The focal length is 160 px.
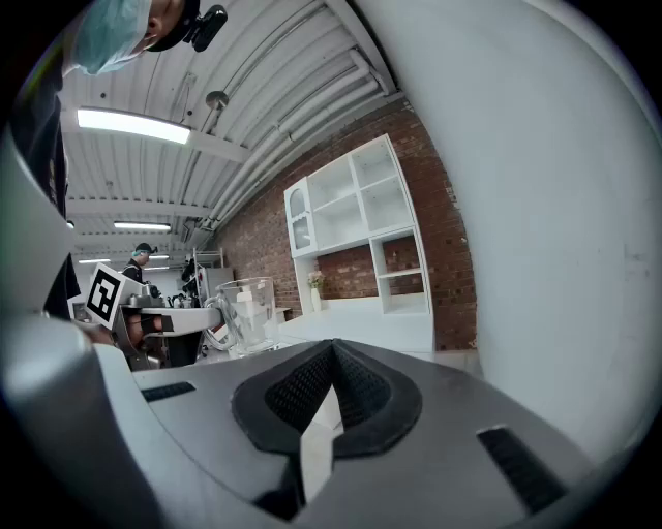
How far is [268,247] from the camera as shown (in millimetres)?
2161

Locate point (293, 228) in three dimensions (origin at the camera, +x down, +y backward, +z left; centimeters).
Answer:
(-30.3, -135.5, 34.9)

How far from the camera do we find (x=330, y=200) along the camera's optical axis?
1.414 meters

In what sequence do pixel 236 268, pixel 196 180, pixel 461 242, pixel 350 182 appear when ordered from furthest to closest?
pixel 236 268 → pixel 196 180 → pixel 350 182 → pixel 461 242

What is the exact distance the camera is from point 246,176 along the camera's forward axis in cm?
217.3

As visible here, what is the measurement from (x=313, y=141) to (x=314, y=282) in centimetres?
162.5

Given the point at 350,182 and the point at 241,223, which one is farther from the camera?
the point at 241,223

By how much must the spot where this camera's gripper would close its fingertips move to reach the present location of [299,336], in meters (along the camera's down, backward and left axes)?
(0.387, -0.767, 0.190)

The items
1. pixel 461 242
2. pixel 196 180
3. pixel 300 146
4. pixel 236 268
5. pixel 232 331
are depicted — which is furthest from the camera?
pixel 236 268

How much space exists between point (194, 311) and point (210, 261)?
468.4 cm

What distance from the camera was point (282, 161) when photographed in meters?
1.737

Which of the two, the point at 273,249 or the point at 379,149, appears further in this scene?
the point at 273,249

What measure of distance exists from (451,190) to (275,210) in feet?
6.587

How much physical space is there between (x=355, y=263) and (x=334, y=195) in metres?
0.661

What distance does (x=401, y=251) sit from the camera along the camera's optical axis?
1.156 metres

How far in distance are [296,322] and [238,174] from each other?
80.97 inches

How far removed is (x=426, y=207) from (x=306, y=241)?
0.976 metres

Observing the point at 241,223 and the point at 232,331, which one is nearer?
the point at 232,331

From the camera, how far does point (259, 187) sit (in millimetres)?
2268

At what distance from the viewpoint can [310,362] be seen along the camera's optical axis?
0.259 feet

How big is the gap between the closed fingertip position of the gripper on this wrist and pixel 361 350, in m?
0.031

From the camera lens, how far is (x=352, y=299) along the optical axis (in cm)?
133.2

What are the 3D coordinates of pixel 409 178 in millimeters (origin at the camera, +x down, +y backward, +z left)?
(-672, -1082, -608)

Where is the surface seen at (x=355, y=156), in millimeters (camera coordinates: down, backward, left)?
(-801, -1040, -172)

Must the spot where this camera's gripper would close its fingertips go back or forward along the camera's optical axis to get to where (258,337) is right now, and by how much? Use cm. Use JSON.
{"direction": "forward", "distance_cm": 8.7}

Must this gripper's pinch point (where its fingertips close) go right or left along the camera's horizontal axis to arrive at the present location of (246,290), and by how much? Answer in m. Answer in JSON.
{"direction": "left", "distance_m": 0.108}

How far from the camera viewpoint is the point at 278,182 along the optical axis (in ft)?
6.555
